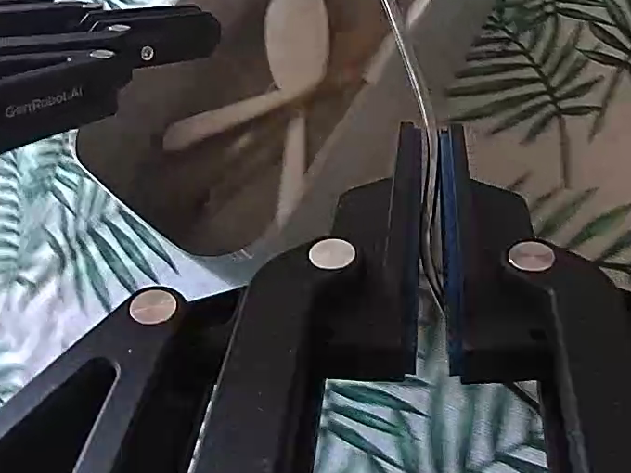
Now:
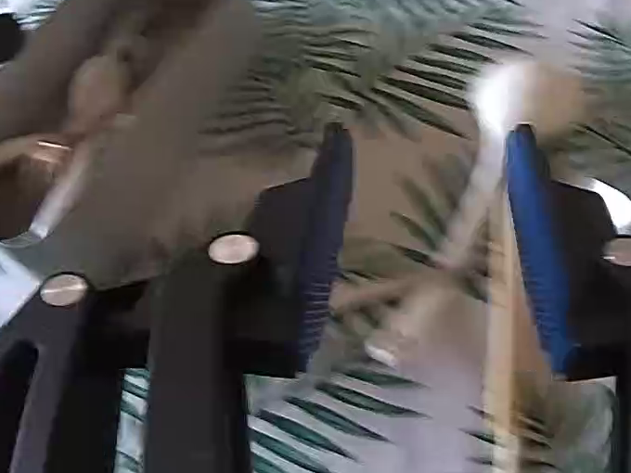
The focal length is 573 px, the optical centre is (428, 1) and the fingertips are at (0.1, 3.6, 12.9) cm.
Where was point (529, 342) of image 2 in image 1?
out of view
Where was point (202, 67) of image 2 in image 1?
[452, 14]
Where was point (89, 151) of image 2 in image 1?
[315, 122]
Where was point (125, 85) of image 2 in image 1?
[329, 35]
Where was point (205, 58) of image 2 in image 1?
out of view
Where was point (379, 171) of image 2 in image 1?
out of view
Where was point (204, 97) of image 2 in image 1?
[454, 49]
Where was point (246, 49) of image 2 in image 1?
out of view
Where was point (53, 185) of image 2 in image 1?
[278, 167]
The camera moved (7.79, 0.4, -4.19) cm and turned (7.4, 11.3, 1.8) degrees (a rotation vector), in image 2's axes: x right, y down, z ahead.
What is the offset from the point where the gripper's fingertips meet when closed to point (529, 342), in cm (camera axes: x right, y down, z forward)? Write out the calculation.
Match in image 1: out of view, so can't triangulate
Estimated depth ≈ 19.1 cm
Right of the camera ≈ 3.9 cm
Down from the camera ≈ 13.2 cm
From the fingertips = (right, down, depth) − fingertips = (3.9, 13.2, 19.1) − (0.1, 3.6, 12.9) = (3.8, 9.6, 6.2) cm
If I closed now, would that point be between the fingertips? no
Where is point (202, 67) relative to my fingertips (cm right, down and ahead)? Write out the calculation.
Match in image 1: (452, 14)
Lens distortion: too large to triangulate
Estimated depth ≈ 27.7 cm
Right of the camera ≈ -11.6 cm
Down from the camera ≈ 3.4 cm
From the fingertips = (right, down, depth) − fingertips = (-11.6, 3.4, 27.7) − (0.1, 3.6, 12.9) = (-11.7, -0.2, 14.8) cm
If I closed now, would that point be between the fingertips? no
